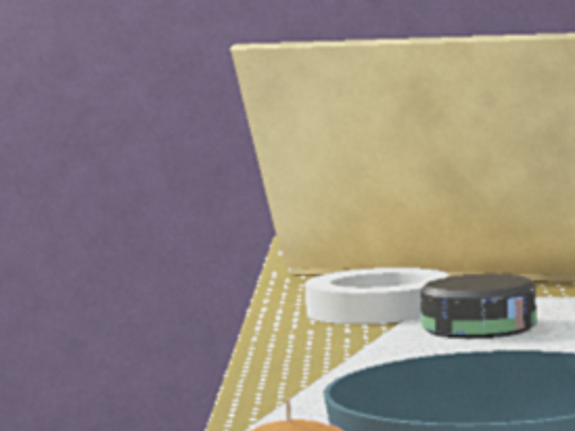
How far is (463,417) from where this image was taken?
0.87 meters

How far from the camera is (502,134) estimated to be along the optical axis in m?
1.38

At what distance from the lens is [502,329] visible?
1189 mm

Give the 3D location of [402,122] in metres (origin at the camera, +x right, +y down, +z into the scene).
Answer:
(0.096, -0.078, 1.415)

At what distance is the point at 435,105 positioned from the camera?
4.570 feet

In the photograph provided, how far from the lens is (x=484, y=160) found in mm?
1397

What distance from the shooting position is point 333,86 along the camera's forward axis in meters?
1.43

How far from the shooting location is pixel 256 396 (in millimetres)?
1062

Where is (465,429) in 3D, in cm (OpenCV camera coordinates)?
(7.7, 9.3, 72.8)

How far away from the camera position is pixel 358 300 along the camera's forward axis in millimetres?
1278

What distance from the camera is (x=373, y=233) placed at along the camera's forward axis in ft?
4.86
